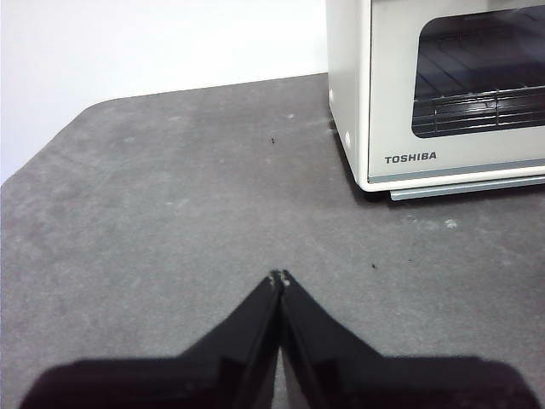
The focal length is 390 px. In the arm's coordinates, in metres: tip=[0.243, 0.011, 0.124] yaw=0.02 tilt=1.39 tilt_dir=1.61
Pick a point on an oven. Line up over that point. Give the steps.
Oven: pixel (447, 134)
Where the gripper would land: below the picture
Gap right in the picture ≈ 0.130 m
Gap up in the picture ≈ 0.203 m
Picture right, in the arm's axes = (cos(yaw), sin(yaw)) = (cos(0.02), sin(0.02)) = (1.000, 0.020)
Picture up, in the arm's axes = (-sin(yaw), cos(yaw)) = (-0.020, 1.000)
Move = gap right × picture right + gap up × picture up = 0.130 × (1.000, 0.020) + 0.203 × (-0.020, 1.000) = (0.126, 0.206) m
Target = tip + move = (0.243, 0.011) + (0.126, 0.206) = (0.369, 0.217) m
Distance to move = √(0.126² + 0.206²) = 0.241 m
Lined up before the move (within 0.02 m)? 0.241 ≥ 0.02, so no
